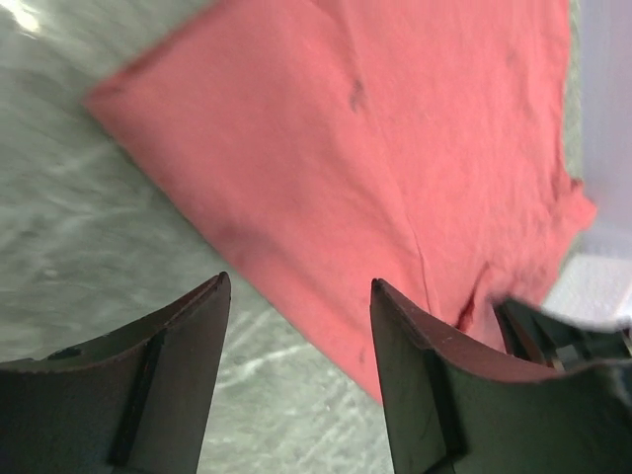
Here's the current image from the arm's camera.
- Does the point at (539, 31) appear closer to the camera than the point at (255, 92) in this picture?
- No
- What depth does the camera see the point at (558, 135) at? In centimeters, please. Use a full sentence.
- The point at (558, 135) appears at a camera distance of 44.0 cm.
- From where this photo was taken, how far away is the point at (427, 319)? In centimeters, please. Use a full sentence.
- In camera coordinates, the point at (427, 319) has a depth of 10.1 cm.
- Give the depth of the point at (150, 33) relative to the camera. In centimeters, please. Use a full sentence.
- The distance between the camera and the point at (150, 33) comes out to 15.4 cm.
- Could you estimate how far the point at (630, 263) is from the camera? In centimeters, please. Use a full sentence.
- The camera sees the point at (630, 263) at a depth of 60.7 cm.
